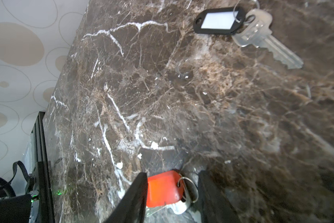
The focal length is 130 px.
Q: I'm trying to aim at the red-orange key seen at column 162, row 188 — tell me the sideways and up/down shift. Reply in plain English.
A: Relative to where the gripper currently aims, the red-orange key seen at column 162, row 188 lies 0.7 cm left and 1.5 cm down.
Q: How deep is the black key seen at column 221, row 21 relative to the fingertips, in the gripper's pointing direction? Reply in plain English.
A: The forward distance from the fingertips along the gripper's axis to the black key seen at column 221, row 21 is 6.7 cm.
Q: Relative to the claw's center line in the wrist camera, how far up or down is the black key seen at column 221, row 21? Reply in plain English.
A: The end-effector-frame vertical offset from the gripper line to the black key seen at column 221, row 21 comes out to 9.6 cm up.
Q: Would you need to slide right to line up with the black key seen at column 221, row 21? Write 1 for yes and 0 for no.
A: 1
